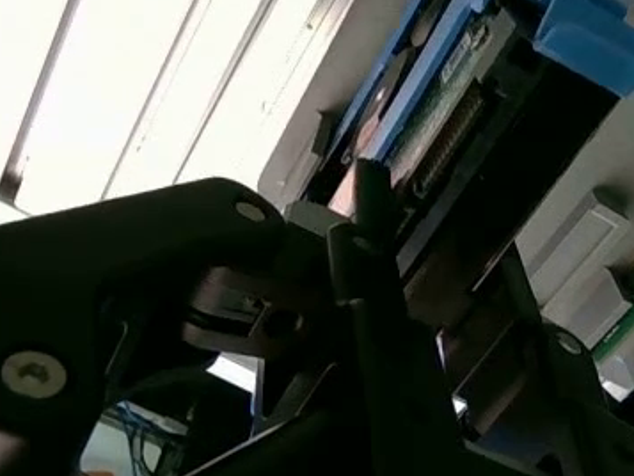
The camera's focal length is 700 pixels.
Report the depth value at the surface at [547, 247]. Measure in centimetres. Its depth is about 28.5 centimetres.
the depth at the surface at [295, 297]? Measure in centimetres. Maybe 11.2 centimetres.
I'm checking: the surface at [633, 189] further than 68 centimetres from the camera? No
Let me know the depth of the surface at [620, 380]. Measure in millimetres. Maybe 299 millimetres.
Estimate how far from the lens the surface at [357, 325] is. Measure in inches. The depth is 3.6 inches.
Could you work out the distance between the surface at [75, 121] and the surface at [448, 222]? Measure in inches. Around 8.3 inches.
